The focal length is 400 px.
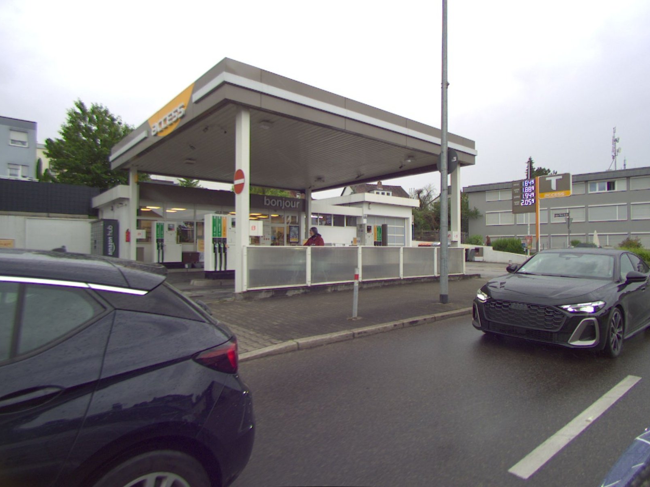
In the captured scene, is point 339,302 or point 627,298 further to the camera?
point 339,302

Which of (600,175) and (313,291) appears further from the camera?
(600,175)

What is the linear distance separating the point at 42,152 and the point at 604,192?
54.2m

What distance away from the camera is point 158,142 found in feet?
41.6

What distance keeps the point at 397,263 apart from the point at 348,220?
46.9 feet

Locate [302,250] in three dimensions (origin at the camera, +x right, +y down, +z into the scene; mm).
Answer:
(-576, 181, 10394)

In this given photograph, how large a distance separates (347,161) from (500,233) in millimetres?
43845

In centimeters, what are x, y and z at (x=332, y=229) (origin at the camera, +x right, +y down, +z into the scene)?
(48, -85, 2477)

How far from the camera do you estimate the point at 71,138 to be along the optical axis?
2442 cm

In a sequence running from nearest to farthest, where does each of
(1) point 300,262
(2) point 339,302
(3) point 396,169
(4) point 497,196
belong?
1. (2) point 339,302
2. (1) point 300,262
3. (3) point 396,169
4. (4) point 497,196

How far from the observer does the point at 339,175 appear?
19.5m

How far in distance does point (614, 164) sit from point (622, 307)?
181ft

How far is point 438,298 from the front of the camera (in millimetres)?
9627

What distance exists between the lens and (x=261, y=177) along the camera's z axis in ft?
64.3

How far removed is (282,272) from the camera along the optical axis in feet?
32.8

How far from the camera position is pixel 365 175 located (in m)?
19.7

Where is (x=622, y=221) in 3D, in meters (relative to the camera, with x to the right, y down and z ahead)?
(33.50, -2.38, 45.40)

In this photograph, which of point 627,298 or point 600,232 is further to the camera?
point 600,232

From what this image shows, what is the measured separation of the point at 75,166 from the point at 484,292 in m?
25.5

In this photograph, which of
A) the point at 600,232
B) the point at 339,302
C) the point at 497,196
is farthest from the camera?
the point at 497,196

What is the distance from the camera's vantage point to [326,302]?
8.98 meters

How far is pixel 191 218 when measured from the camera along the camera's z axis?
62.4 feet

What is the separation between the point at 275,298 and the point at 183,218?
11144 millimetres
